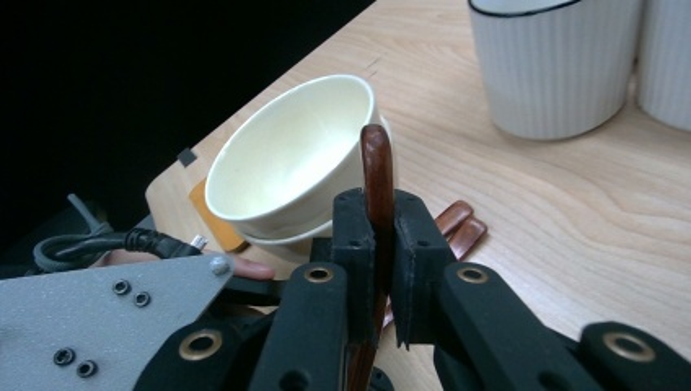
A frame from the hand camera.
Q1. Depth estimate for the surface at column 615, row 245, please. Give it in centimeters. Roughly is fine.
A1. ~18 cm

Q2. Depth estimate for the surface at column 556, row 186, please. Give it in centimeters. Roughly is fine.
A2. ~22 cm

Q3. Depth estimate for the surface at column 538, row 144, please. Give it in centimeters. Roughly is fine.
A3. ~24 cm

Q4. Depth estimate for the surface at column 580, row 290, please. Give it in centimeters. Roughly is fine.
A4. ~17 cm

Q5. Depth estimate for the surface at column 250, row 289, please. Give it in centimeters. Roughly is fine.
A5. ~17 cm

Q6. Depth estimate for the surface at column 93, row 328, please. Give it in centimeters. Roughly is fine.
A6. ~11 cm

